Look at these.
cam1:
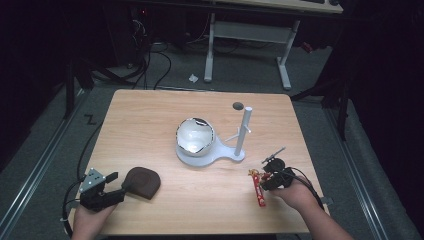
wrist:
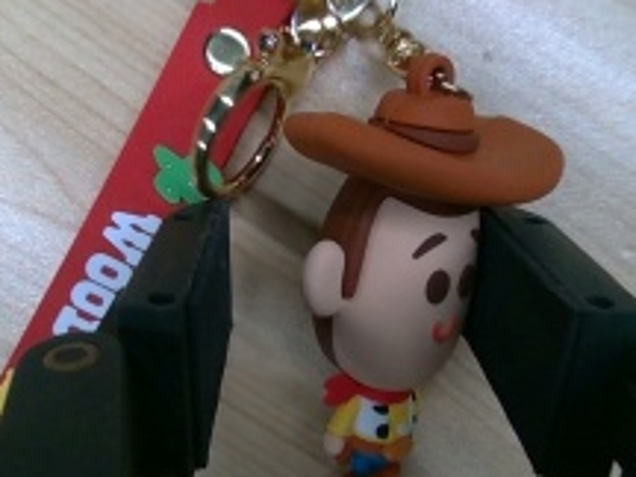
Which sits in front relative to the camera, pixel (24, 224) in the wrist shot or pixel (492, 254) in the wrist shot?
pixel (492, 254) in the wrist shot
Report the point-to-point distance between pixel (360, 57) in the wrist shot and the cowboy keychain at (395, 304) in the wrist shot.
4.8 centimetres
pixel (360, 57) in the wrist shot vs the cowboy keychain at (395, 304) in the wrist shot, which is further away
pixel (360, 57) in the wrist shot
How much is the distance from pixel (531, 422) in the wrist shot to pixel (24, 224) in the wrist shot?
8.7 centimetres
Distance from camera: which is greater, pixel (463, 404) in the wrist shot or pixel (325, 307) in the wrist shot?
pixel (463, 404) in the wrist shot
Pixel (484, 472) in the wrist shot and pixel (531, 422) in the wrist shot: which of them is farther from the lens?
pixel (484, 472) in the wrist shot
